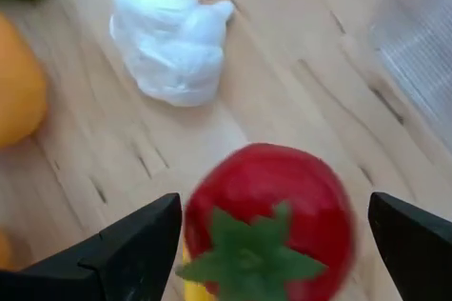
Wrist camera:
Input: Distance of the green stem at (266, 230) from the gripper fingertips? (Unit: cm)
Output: 1.5 centimeters.
